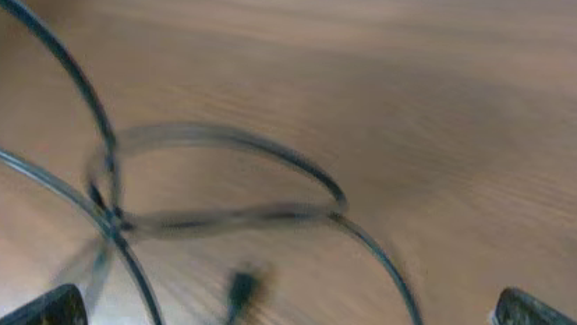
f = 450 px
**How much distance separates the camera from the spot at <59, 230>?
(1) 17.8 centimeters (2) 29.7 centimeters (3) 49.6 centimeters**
3

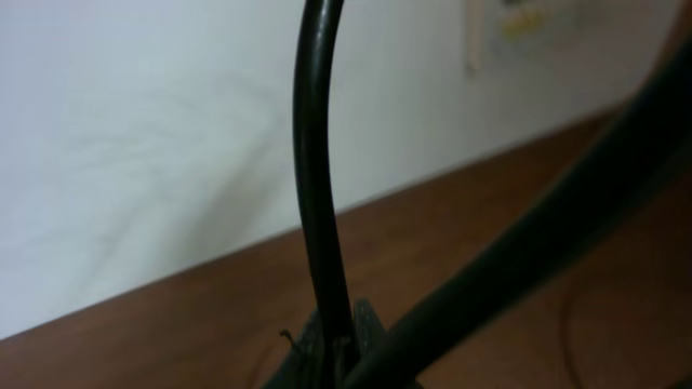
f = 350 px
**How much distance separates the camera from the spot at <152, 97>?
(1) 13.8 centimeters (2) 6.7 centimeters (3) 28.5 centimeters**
3

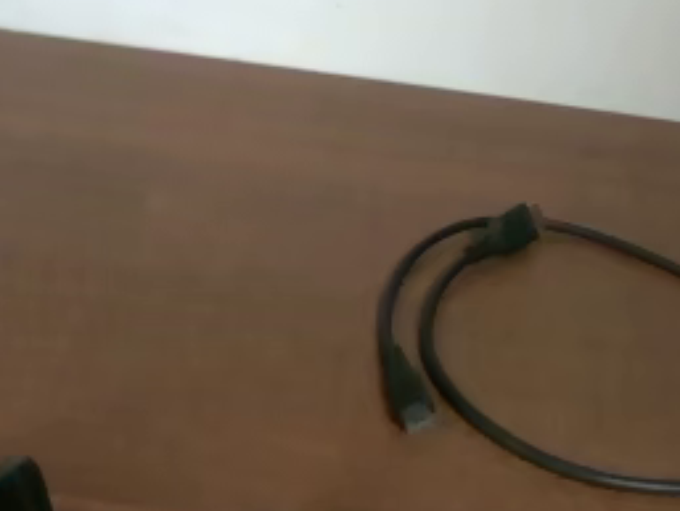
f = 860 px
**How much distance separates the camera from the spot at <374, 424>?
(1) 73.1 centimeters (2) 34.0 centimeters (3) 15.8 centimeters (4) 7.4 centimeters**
2

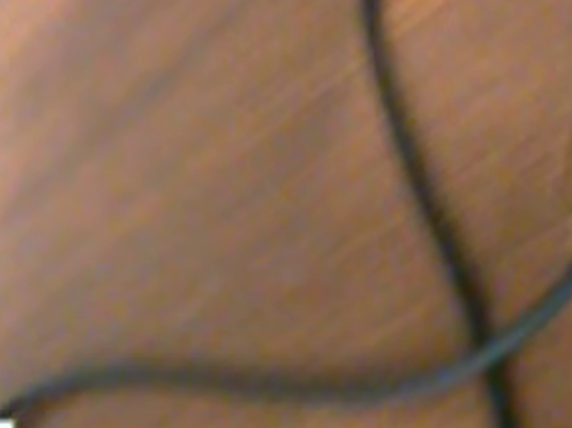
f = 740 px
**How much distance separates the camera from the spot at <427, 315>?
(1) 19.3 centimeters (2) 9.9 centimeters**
1

